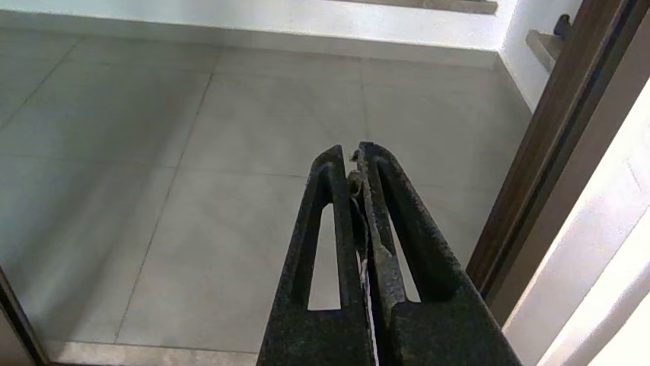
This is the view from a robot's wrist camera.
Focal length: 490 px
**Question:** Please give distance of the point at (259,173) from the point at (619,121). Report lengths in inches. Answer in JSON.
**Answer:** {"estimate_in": 39.2}

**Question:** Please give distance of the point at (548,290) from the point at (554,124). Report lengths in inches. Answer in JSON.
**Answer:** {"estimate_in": 10.2}

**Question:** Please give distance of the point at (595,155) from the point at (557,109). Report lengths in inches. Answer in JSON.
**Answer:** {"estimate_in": 3.1}

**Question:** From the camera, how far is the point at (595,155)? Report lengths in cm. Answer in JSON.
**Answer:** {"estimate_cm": 55.6}

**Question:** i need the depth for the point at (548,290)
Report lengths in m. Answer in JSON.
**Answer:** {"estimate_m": 0.726}

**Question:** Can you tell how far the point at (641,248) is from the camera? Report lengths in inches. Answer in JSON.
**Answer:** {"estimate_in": 21.2}

